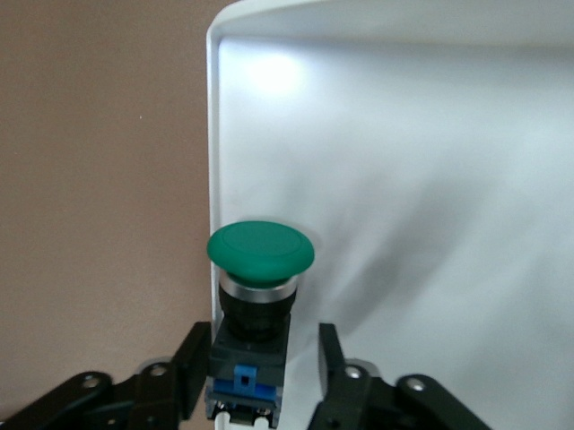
**Question:** Where in the image can you see a button?
**Answer:** (x=256, y=305)

**Question:** What's the camera depth reading for the surface at (x=173, y=243)?
**Answer:** Around 9.6 inches

**Question:** Is the surface at (x=287, y=159) in excess of 10 inches from the lens?
**Answer:** No

